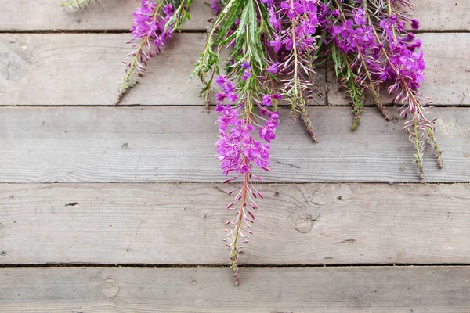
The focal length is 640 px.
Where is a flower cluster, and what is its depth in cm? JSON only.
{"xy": [244, 152], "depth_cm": 92.8}
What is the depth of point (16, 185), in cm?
106.4
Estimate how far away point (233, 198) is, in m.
1.05
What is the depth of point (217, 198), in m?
1.05
